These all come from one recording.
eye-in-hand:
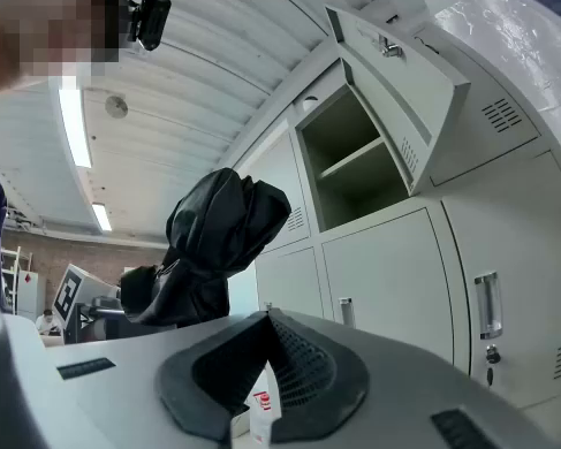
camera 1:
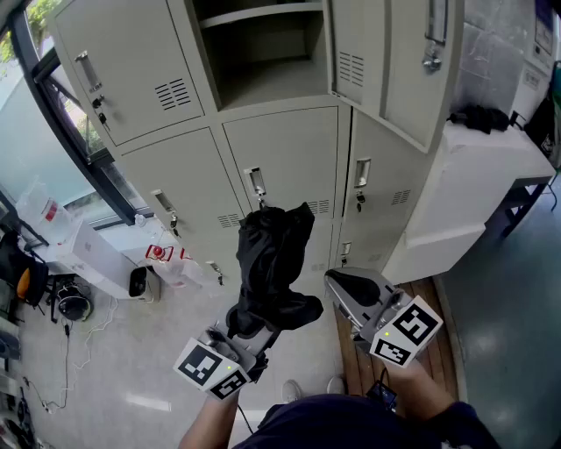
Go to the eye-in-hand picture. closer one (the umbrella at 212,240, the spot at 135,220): umbrella at 212,240
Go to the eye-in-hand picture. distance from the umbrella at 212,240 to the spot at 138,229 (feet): 17
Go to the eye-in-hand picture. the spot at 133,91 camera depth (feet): 3
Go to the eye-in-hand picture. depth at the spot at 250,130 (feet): 5
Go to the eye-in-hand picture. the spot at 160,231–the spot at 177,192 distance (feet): 7
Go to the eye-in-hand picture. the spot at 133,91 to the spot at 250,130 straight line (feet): 4
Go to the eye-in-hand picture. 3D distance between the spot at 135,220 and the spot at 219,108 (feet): 11
